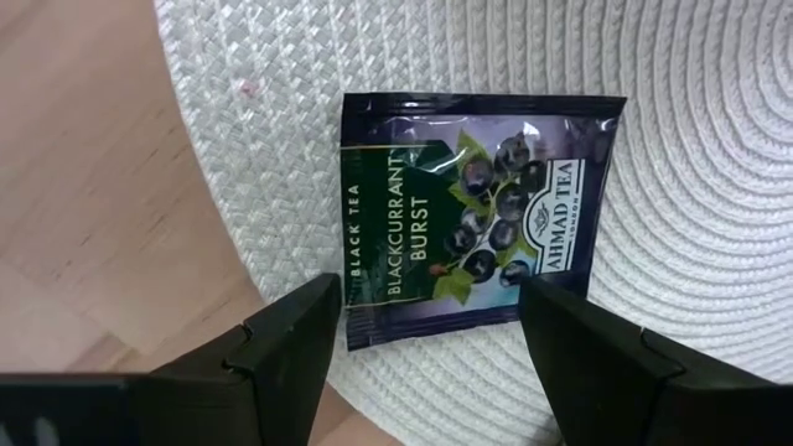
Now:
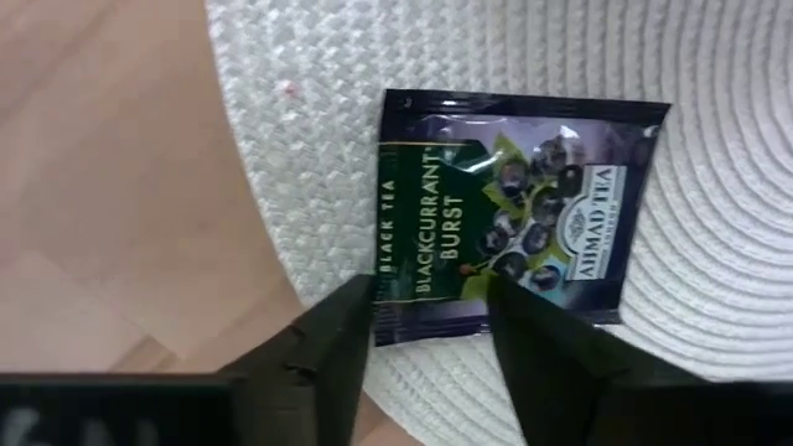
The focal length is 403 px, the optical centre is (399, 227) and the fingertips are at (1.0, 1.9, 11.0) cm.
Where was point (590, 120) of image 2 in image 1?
[550, 116]
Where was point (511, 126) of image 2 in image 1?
[472, 125]
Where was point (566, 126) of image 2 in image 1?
[528, 123]
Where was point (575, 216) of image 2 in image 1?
[540, 210]
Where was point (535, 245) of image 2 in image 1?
[502, 241]
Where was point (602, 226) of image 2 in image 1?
[566, 218]
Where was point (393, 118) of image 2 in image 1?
[355, 122]
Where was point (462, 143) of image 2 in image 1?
[426, 144]
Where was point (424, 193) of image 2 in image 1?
[390, 196]
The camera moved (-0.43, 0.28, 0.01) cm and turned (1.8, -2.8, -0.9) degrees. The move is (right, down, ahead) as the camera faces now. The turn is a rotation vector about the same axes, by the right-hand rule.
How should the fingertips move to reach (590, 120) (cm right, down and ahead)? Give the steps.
Same point in image 1: (550, 116)
Lens distortion: small
With the camera's turn undone = (550, 116) rotated by (-1.8, 2.8, 0.9) degrees = (573, 130)
Disparity in x = 573 - 590 = -17 px
Pixels from centre = 573 - 399 = 174 px
Depth = (focal length * move right - pixels from centre * move ahead) / disparity = (403 * (-0.43) - 174 * 0.01) / (-17) = (-173.29 - 1.74) / (-17) = -175.03 / (-17) = 10.3 cm
Right of the camera = (x - centre x) * depth / focal length = (590 - 399) * 10.3 / 403 = 4.9 cm
Down from the camera = (y - centre y) * depth / focal length = (120 - 227) * 10.3 / 403 = -2.7 cm
From the fingertips = (right, down, depth) - fingertips = (4.9, -2.7, 10.3) - (1.0, 1.9, 11.0) = (3.9, -4.6, -0.7) cm
If I closed now, would that point be between the fingertips? no
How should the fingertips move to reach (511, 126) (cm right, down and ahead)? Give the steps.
Same point in image 1: (472, 125)
Lens distortion: small
With the camera's turn undone = (472, 125) rotated by (-1.8, 2.8, 0.9) degrees = (493, 139)
Disparity in x = 493 - 511 = -18 px
Pixels from centre = 493 - 399 = 94 px
Depth = (focal length * move right - pixels from centre * move ahead) / disparity = (403 * (-0.43) - 94 * 0.01) / (-18) = (-173.29 - 0.94) / (-18) = -174.23 / (-18) = 9.7 cm
Right of the camera = (x - centre x) * depth / focal length = (511 - 399) * 9.7 / 403 = 2.7 cm
Down from the camera = (y - centre y) * depth / focal length = (126 - 227) * 9.7 / 403 = -2.4 cm
From the fingertips = (right, down, depth) - fingertips = (2.7, -2.4, 9.7) - (1.0, 1.9, 11.0) = (1.7, -4.3, -1.3) cm
If I closed now, would that point be between the fingertips? no
